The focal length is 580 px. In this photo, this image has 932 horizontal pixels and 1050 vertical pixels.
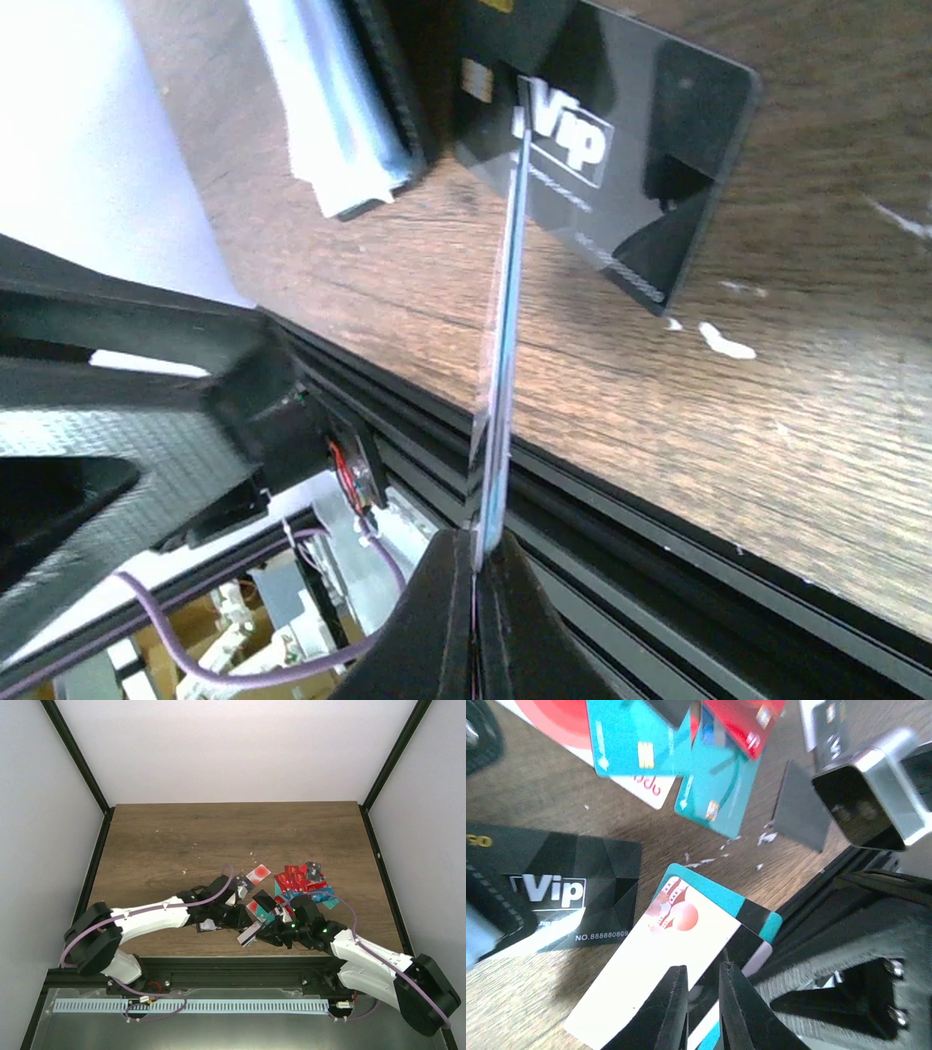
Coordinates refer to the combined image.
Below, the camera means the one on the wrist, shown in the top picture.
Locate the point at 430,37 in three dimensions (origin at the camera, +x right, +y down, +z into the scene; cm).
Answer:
(-1.0, -8.7, 16.3)

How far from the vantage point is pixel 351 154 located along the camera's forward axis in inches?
7.98

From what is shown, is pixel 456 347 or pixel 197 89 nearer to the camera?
pixel 456 347

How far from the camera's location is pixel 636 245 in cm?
12.8

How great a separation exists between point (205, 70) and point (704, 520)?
0.404 metres

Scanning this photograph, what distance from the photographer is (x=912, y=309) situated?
3.44 inches

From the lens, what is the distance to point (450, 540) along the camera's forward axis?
0.086m

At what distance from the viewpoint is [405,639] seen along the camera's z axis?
6.0 centimetres

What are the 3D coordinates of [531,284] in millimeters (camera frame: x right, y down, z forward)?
(19, -19, 169)

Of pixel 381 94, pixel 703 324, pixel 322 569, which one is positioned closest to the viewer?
pixel 703 324

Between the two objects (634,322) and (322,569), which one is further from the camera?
(322,569)

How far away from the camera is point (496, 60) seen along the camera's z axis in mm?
143

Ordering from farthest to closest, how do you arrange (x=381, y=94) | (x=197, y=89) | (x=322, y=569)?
1. (x=322, y=569)
2. (x=197, y=89)
3. (x=381, y=94)

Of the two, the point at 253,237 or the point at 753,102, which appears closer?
the point at 753,102

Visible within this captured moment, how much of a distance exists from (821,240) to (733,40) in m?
0.035

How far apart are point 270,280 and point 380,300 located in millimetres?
226

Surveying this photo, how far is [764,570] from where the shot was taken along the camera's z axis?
0.136 metres

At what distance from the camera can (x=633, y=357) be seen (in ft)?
0.475

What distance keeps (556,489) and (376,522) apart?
29.0 cm

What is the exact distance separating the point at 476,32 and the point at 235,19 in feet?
0.691

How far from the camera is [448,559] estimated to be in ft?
0.263

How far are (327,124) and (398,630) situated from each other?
0.181 m

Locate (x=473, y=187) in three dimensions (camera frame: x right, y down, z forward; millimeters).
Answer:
(2, -48, 174)
